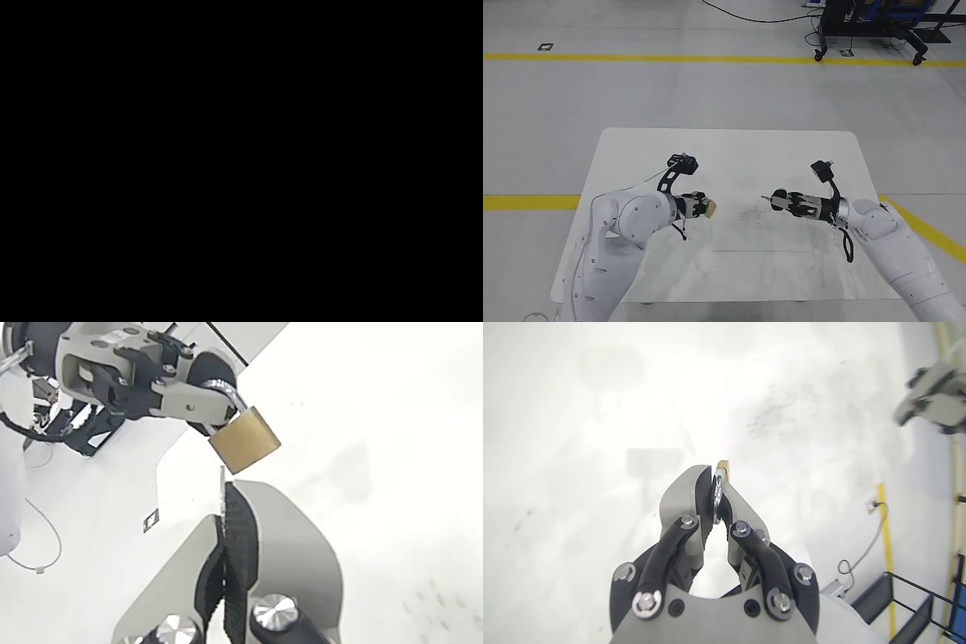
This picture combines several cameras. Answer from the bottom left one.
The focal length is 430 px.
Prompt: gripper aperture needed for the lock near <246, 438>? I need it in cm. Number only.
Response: 3.8

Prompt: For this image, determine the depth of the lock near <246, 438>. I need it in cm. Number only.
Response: 28.5

